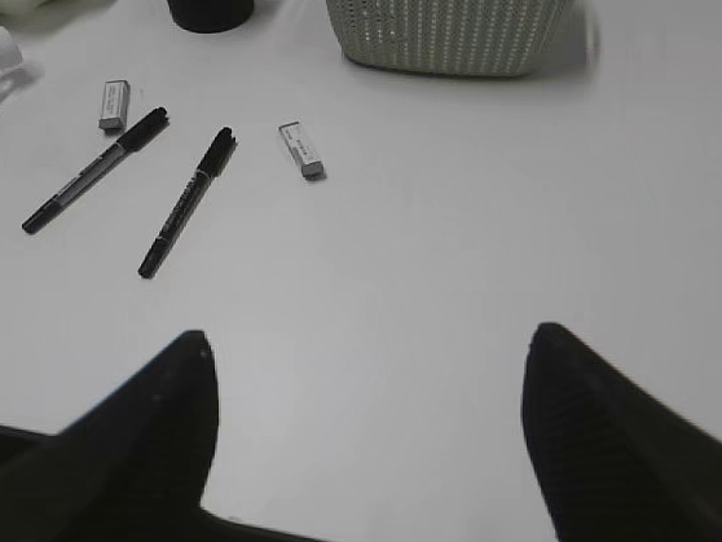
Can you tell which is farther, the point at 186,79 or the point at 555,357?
the point at 186,79

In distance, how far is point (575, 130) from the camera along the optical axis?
485 mm

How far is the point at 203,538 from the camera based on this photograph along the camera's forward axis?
32.6cm

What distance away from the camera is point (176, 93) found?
52.1 centimetres

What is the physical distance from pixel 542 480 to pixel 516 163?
381mm

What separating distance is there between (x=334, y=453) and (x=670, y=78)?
410 mm

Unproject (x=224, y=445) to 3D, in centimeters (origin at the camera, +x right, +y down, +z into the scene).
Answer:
(-7.3, 9.4, 35.0)

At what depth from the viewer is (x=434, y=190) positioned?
452 mm

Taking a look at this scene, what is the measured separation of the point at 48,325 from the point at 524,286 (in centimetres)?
29.5

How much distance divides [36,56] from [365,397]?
0.427m

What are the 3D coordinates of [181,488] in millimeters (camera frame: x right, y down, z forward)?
(-29, 35, 105)

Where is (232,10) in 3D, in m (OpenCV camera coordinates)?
(-0.115, -0.233, 0.568)

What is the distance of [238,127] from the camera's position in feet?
1.624

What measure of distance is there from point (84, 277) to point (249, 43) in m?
0.262

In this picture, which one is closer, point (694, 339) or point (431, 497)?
point (431, 497)

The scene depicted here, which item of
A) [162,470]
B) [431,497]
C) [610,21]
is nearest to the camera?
[162,470]

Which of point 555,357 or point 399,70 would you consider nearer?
point 555,357

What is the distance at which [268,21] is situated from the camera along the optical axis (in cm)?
57.9

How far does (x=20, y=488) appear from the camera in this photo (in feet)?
0.237

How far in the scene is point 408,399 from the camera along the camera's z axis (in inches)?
14.20

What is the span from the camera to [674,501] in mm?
69

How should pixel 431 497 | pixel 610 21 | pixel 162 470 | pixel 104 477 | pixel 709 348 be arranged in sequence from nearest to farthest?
1. pixel 104 477
2. pixel 162 470
3. pixel 431 497
4. pixel 709 348
5. pixel 610 21

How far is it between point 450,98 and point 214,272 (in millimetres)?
239
